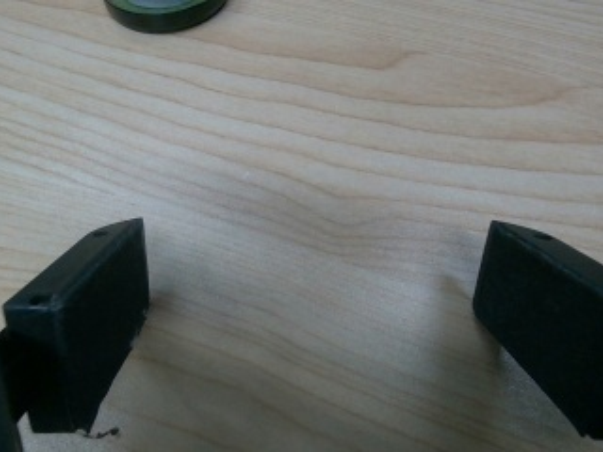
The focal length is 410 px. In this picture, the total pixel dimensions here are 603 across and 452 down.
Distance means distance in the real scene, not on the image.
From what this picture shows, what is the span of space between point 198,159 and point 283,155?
26 mm

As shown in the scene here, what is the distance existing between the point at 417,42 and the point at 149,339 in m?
0.132

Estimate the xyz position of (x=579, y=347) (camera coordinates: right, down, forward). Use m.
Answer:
(0.044, 0.019, 0.068)

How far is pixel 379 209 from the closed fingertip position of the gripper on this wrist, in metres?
0.025

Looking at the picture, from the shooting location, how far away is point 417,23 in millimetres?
153

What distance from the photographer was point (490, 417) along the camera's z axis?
3.84 inches

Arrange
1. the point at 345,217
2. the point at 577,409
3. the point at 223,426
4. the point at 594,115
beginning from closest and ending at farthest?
the point at 577,409 < the point at 223,426 < the point at 345,217 < the point at 594,115

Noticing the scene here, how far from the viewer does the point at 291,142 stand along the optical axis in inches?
4.98

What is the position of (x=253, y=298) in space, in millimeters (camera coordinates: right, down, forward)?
(-12, 19, 105)

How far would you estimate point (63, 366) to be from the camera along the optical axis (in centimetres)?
5.8

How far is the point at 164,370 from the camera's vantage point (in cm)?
9.7

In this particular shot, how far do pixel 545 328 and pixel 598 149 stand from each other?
8.4cm

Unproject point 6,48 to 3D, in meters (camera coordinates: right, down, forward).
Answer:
(-0.107, -0.065, 0.139)

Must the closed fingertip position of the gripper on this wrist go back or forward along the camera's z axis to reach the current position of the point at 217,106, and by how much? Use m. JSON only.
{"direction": "forward", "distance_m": 0.019}

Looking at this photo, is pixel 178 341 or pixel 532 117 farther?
pixel 532 117

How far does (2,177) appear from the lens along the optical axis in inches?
4.57

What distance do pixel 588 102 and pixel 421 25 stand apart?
0.061 metres

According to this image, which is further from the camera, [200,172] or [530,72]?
[530,72]

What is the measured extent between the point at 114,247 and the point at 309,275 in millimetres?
51

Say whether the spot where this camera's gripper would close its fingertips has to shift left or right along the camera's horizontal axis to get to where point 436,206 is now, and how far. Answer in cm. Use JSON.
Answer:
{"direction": "right", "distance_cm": 3.8}

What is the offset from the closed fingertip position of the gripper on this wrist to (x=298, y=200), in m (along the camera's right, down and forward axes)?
(-0.001, -0.014, 0.005)

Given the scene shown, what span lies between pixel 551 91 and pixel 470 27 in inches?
1.47

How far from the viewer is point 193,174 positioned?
0.120m

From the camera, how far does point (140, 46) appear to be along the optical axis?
142mm

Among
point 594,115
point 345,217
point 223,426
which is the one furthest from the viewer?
point 594,115

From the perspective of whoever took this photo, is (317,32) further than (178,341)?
Yes

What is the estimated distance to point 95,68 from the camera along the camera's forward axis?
137 millimetres
